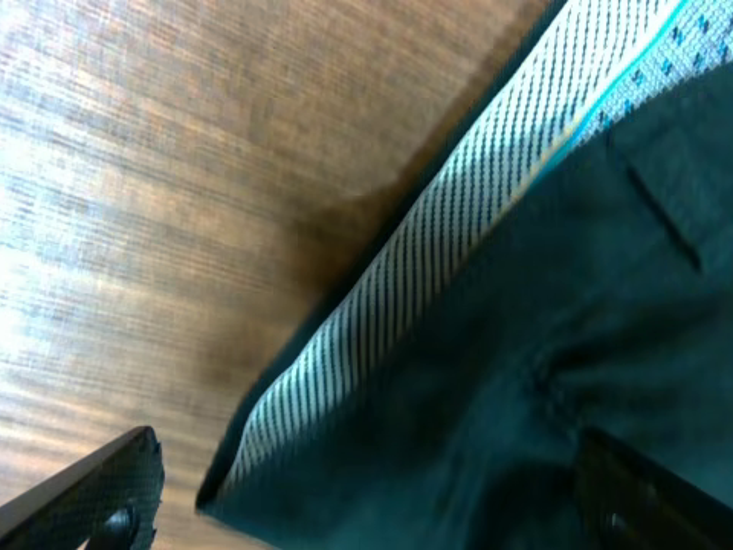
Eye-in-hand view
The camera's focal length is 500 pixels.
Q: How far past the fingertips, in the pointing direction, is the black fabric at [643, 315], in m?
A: 0.039 metres along the approach axis.
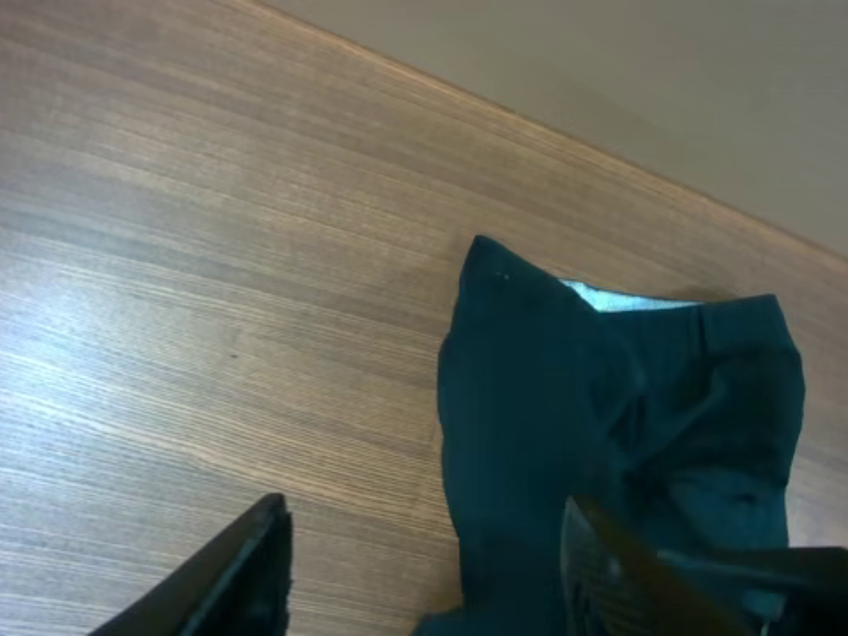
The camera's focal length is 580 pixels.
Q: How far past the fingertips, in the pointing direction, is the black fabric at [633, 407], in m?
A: 0.320 metres along the approach axis.
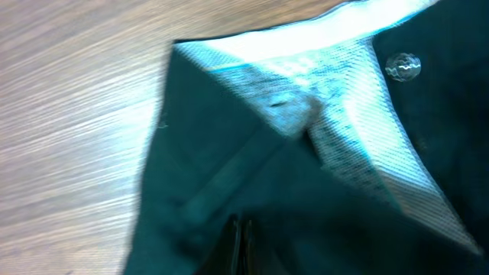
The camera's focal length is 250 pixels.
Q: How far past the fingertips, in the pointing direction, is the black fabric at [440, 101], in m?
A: 0.059 metres along the approach axis.
